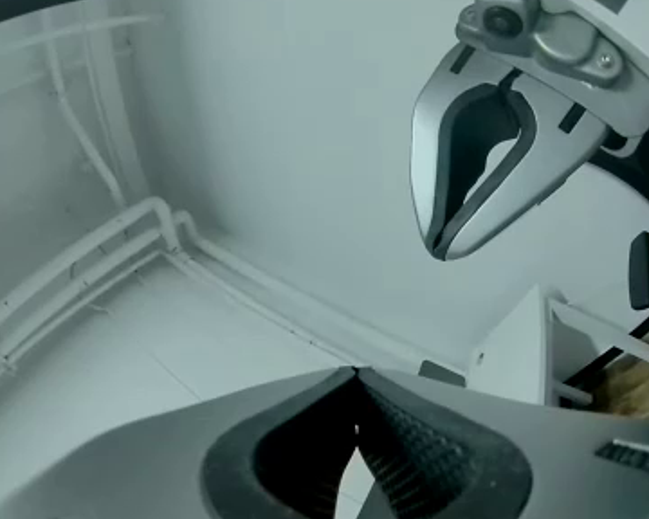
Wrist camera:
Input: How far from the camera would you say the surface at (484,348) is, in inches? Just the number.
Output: 50.1
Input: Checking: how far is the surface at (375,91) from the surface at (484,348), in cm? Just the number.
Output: 136.6
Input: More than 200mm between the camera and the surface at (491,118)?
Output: no
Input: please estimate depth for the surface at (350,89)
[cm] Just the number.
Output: 100.9
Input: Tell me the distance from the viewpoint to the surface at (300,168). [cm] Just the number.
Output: 138.2
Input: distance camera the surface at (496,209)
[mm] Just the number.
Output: 113
